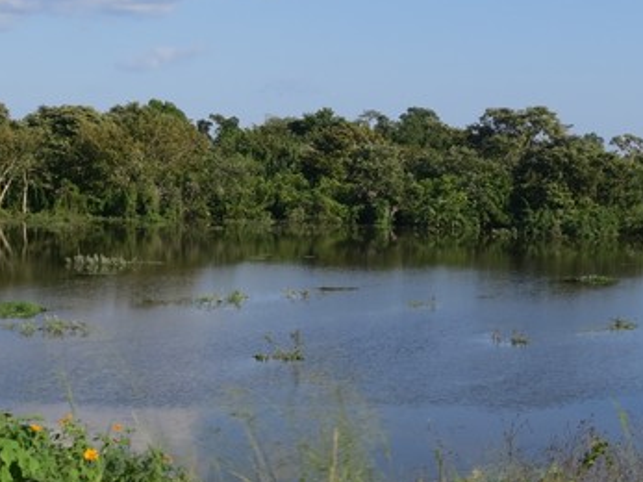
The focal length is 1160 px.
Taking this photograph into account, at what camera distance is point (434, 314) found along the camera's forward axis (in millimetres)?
22804

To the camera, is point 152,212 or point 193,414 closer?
point 193,414

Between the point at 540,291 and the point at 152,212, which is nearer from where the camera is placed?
the point at 540,291

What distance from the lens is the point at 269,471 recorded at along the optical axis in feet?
17.9

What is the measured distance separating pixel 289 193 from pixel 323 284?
23.8m

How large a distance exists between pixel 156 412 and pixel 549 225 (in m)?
34.7

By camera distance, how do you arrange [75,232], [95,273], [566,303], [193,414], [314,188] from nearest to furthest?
[193,414]
[566,303]
[95,273]
[75,232]
[314,188]

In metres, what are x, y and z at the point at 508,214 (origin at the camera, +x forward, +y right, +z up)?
(48.56, 7.76, 1.10)

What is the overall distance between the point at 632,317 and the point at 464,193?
2657 centimetres

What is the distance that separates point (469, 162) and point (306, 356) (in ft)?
114

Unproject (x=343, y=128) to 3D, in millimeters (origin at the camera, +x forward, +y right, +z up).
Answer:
(56324, 1058, 5397)

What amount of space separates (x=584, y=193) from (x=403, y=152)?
9.38 metres

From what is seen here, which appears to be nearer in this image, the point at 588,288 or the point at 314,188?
the point at 588,288

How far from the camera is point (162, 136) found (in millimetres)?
48051

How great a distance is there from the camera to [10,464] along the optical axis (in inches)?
159

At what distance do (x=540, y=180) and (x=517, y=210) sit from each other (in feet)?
5.16

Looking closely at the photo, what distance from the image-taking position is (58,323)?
2039 centimetres

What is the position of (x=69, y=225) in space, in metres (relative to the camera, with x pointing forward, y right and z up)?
(45.55, -9.96, 0.62)

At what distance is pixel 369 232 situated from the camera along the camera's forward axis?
47973 millimetres

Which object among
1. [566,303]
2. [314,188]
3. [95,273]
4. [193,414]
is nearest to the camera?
[193,414]

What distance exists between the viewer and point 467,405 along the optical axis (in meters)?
14.0

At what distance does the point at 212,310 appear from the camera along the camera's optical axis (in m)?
23.3

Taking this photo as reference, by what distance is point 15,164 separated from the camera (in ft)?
152
